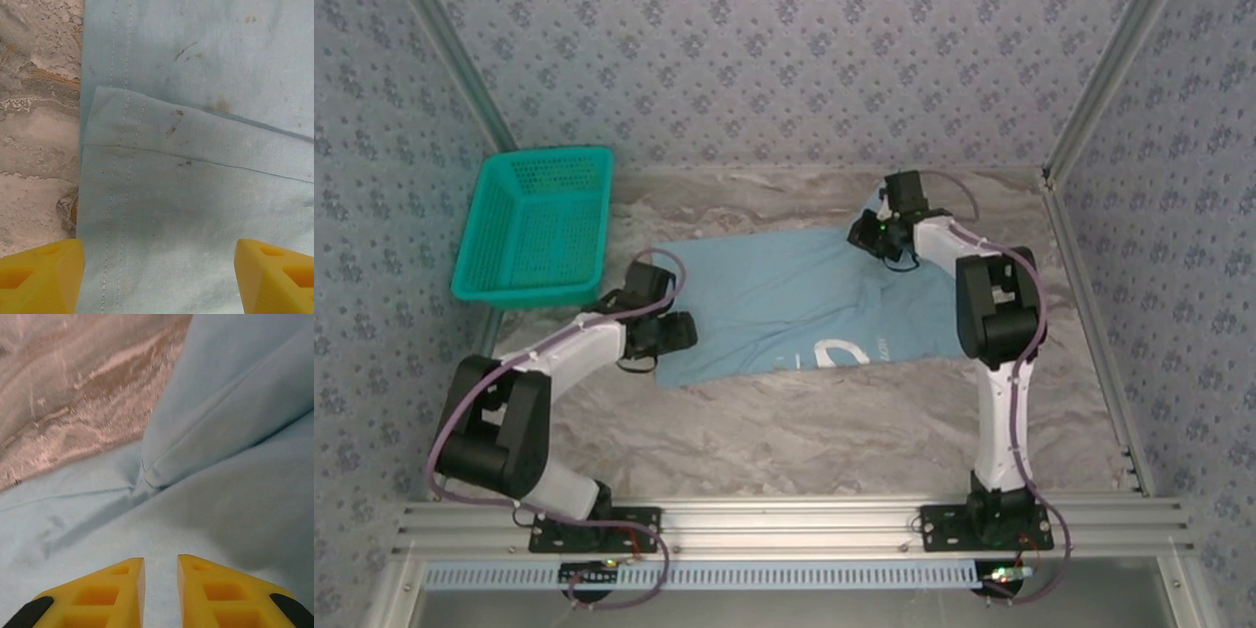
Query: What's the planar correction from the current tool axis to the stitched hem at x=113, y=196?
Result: Just 2.1 cm left and 0.5 cm up.
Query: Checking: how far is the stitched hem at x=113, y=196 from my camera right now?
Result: I'd estimate 11.8 cm.
